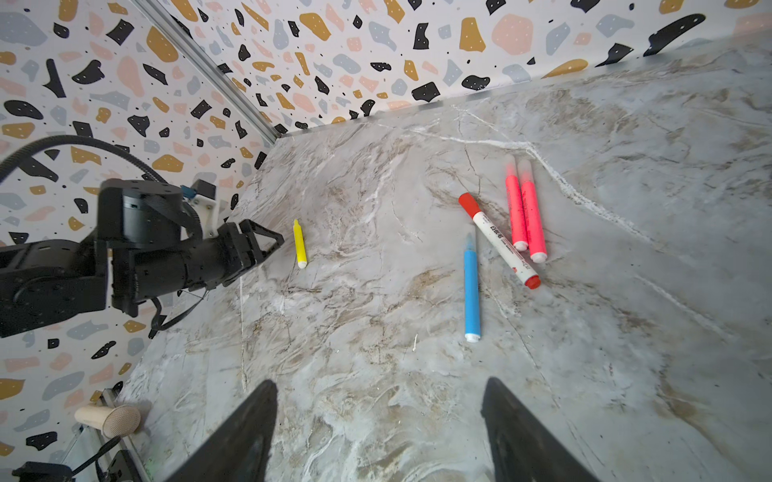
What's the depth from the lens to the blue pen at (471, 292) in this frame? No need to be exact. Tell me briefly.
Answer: 30 centimeters, roughly.
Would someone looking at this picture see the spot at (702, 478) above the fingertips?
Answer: No.
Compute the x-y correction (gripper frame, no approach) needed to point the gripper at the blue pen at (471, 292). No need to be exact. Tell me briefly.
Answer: Move the gripper 10 centimeters right and 10 centimeters down.
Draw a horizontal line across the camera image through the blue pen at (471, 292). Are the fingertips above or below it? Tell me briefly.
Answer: The fingertips appear below the blue pen at (471, 292) in the camera image.
